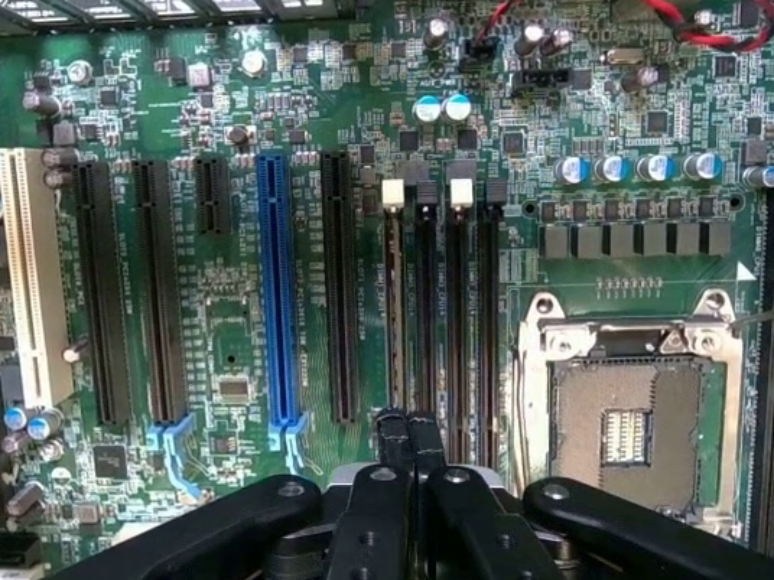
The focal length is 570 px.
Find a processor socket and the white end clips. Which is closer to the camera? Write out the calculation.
Processor socket: pixel (638, 411), depth ≈ 19.1 cm
White end clips: pixel (393, 191), depth ≈ 16.9 cm
Depths: 16.9 < 19.1
Answer: white end clips
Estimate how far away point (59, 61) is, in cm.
18.6
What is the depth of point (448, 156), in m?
0.18
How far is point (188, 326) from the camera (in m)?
0.20
